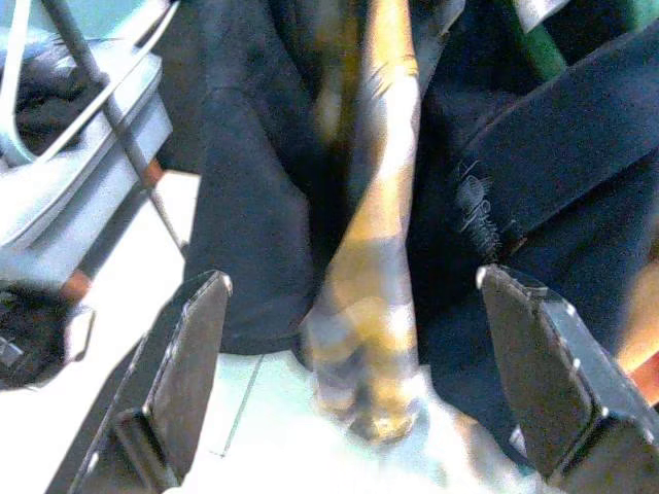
Compute the depth of the spot at (x=55, y=223) in camera coordinates. (Unit: metres) 0.777 m
the spot at (x=218, y=326) or the spot at (x=174, y=316) nearer to camera The spot at (x=174, y=316)
How far is the spot at (x=562, y=321) from me, looking through this camera in metres? 0.079 m
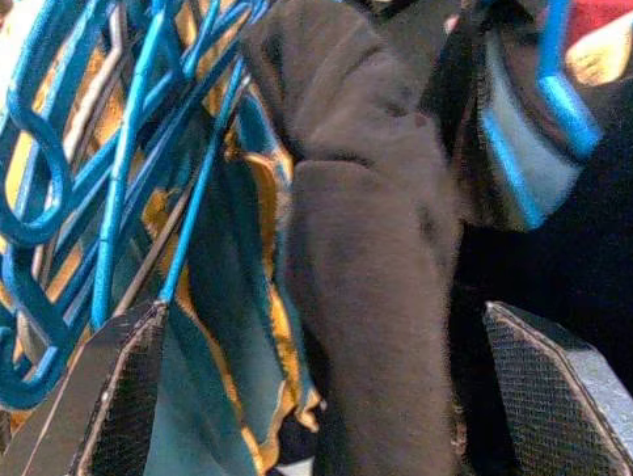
Compute the depth of the spot at (x=575, y=454) in camera coordinates. (Unit: metres) 0.081 m
the spot at (x=540, y=466) or the spot at (x=361, y=105) nearer to camera The spot at (x=540, y=466)
How far is the spot at (x=215, y=138) from me, looking through this camera in metres? 0.316 m
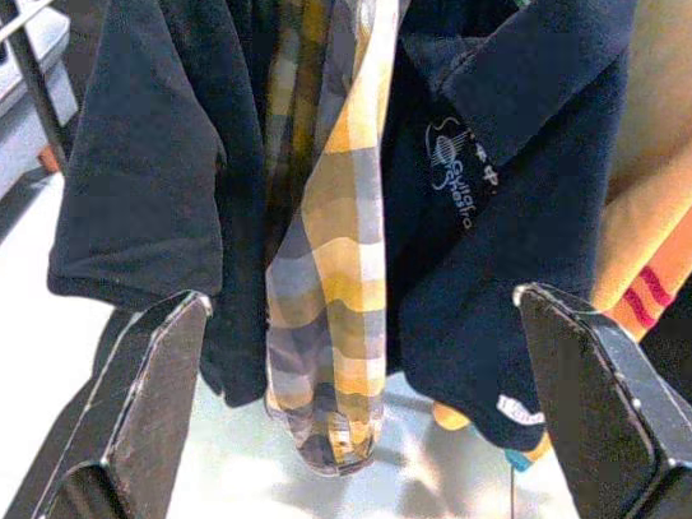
Compute the depth of the spot at (x=605, y=59) in camera coordinates. (Unit: metres) 0.207 m
the spot at (x=152, y=269) or the spot at (x=158, y=101) nearer to camera The spot at (x=158, y=101)
How far is the spot at (x=481, y=398) from me, looking through this camera in metres? 0.379 m
